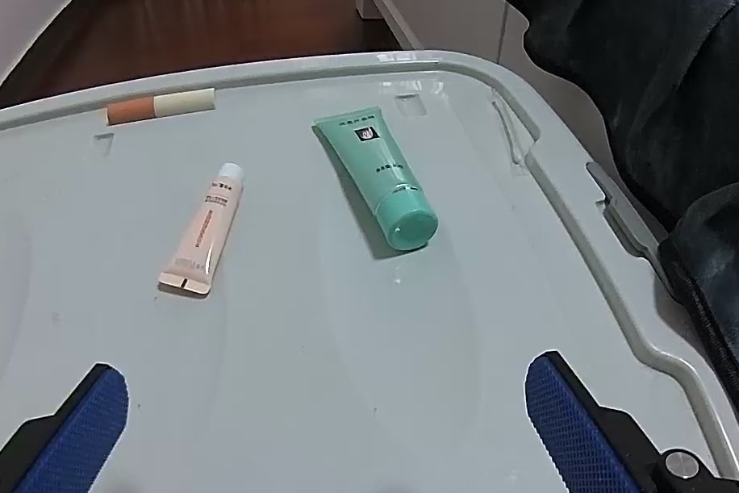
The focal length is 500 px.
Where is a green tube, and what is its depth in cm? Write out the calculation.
Location: (381, 177)
Opposite edges: (356, 190), (407, 164)
Apparent size = √((407 − 356)² + (190 − 164)²) = 57 px
Real size ≈ 3.1 cm
Depth = focal length × real size ÷ apparent size = 500 × 3.1 ÷ 57 = 27.2 cm
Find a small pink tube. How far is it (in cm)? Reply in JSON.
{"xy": [206, 237], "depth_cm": 25.6}
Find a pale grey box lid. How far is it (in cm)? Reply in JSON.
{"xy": [16, 298], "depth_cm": 23.6}
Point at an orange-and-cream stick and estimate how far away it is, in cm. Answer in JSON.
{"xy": [161, 108], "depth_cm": 34.1}
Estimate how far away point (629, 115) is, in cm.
28.8
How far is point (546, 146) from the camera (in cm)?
30.5
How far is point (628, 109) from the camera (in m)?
0.289
